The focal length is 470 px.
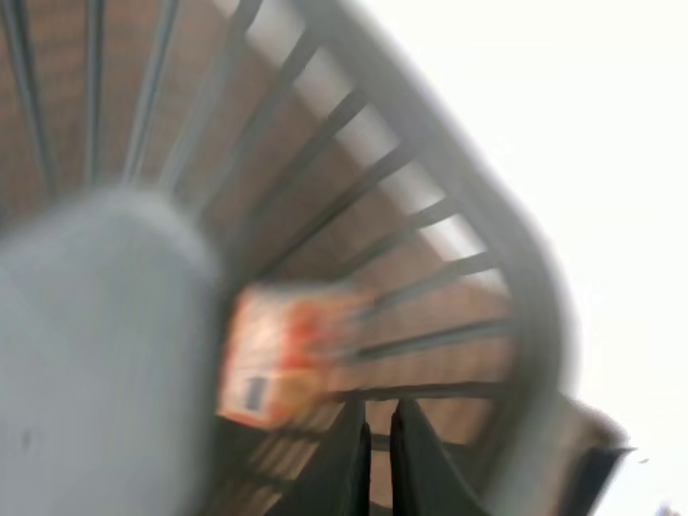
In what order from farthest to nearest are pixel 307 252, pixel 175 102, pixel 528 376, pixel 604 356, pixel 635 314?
pixel 604 356 > pixel 635 314 > pixel 307 252 > pixel 175 102 > pixel 528 376

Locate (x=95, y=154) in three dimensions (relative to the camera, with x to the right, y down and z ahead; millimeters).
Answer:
(-164, -69, 320)

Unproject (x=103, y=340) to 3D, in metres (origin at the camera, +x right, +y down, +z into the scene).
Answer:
(-0.171, 0.059, 0.344)

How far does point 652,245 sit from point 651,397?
0.226 meters

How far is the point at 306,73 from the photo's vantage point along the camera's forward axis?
0.803 feet

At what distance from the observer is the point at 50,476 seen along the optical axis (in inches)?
12.08

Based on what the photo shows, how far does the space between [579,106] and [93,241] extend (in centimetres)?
40.8

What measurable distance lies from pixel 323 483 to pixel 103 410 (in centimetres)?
32.3

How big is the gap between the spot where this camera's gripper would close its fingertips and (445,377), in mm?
175

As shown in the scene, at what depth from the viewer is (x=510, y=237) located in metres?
0.227

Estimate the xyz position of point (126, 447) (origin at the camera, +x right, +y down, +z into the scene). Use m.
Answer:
(-0.149, 0.131, 0.329)

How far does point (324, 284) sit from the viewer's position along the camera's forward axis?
349mm

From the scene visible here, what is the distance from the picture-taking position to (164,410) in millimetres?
347

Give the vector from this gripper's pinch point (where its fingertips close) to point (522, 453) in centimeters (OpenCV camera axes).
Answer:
(7.2, 5.1, 10.1)

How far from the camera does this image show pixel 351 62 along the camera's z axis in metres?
0.224

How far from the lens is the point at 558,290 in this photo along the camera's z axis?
0.224 metres

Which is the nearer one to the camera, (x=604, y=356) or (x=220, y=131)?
(x=220, y=131)

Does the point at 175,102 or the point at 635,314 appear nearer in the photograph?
the point at 175,102

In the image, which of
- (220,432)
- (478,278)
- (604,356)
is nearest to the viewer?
(478,278)

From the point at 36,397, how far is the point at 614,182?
0.484 metres

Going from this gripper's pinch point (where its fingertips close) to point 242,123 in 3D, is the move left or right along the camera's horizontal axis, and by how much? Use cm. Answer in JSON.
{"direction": "left", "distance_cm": 6.8}

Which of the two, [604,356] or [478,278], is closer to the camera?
[478,278]

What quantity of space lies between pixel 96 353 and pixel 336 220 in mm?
196

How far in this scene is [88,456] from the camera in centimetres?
31.8

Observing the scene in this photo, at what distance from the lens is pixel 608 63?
1.165 ft

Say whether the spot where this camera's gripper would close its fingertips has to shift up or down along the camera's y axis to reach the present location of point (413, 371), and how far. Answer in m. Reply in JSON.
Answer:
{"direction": "down", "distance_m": 0.036}

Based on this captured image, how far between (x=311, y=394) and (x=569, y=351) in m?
0.188
